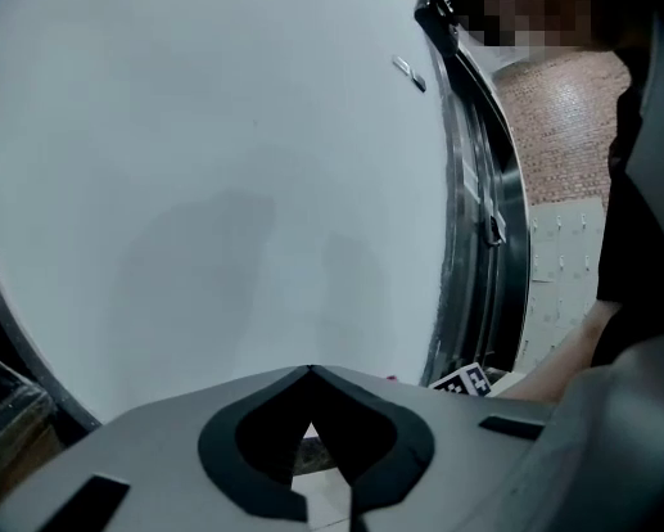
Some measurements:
Prompt: Does the camera see the point at [206, 373] at a greater distance than the point at [369, 271]? Write 1 for yes and 0 for no.
Response: 0

Prompt: What is the distance between the camera and the point at [316, 204]? I need it in cm.
Response: 34.2 centimeters

Prompt: Which one is farther, camera-wise: the point at [194, 203] or the point at [471, 175]?
Response: the point at [471, 175]

Prompt: Would the point at [207, 356] be more than 10 centimeters from the camera in this shot? Write 1 for yes and 0 for no.
Response: 1

